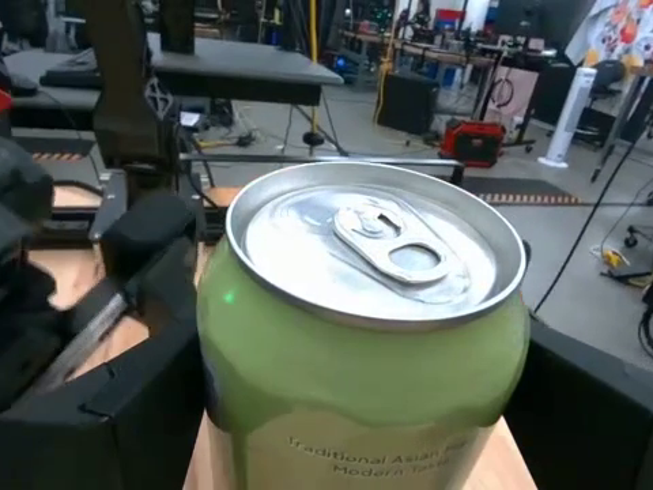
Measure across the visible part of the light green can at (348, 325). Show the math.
Real size ≈ 5.9 cm
Edges: (197, 325), (528, 325)
Size in pixels = 528 − 197 = 331 px
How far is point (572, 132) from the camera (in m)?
4.086
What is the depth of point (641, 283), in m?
2.364
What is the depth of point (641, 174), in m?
3.834
